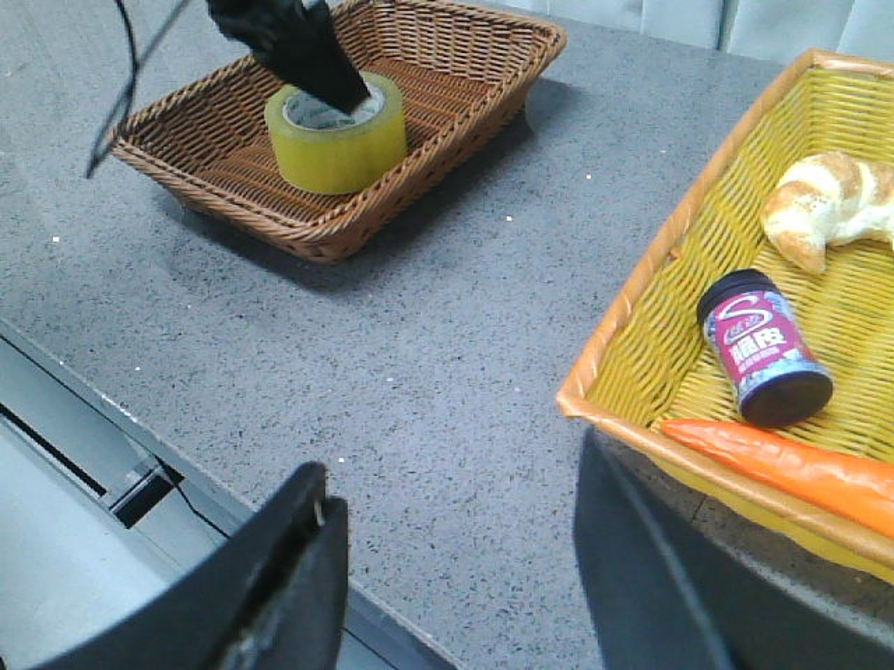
Prompt: Can I get the width of the dark can located at <780, 384>? Reply in plain English.
Response: In reality, the dark can located at <780, 384> is 1.6 inches wide.

Prompt: What's the depth to the dark can located at <780, 384>? Reply in plain English.
Response: Measured from the camera, the dark can located at <780, 384> is 13.7 inches away.

Prompt: What is the longest measurement of the dark can located at <780, 384>? Reply in plain English.
Response: Measured end to end, the dark can located at <780, 384> is approximately 3.4 inches.

Prompt: distance camera the yellow basket located at <644, 370>
Reply in plain English.
Response: The yellow basket located at <644, 370> sits 14.9 inches from the camera.

